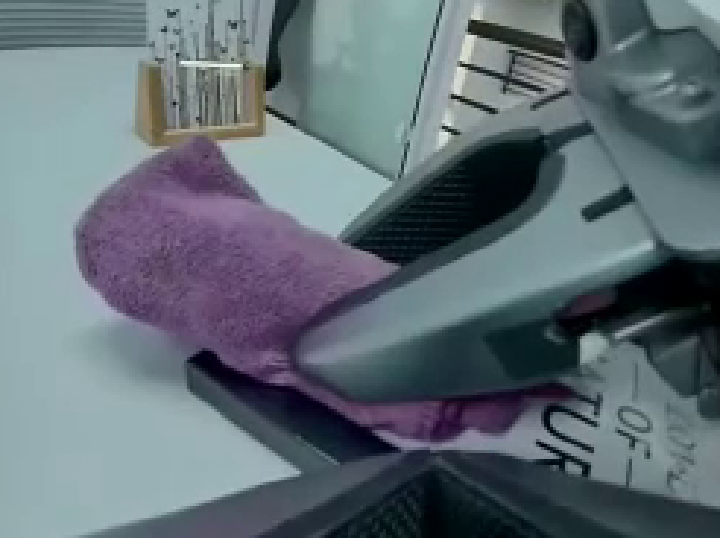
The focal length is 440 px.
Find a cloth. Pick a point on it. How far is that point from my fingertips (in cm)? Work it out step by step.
Where the fingertips would meet: pixel (456, 430), depth ≈ 11.0 cm
Cloth: pixel (180, 244), depth ≈ 12.7 cm
Ahead = object depth - fingertip depth = 12.7 - 11.0 = 1.7 cm
Right of the fingertips ≈ -8.4 cm
Down from the fingertips ≈ -4.8 cm
Distance = sqrt(ahead^2 + right^2 + down^2) = sqrt(1.7^2 + (-8.4)^2 + (-4.8)^2) = 9.8 cm
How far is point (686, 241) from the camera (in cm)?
8.5
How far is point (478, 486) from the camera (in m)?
0.072
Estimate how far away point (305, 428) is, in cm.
11.7
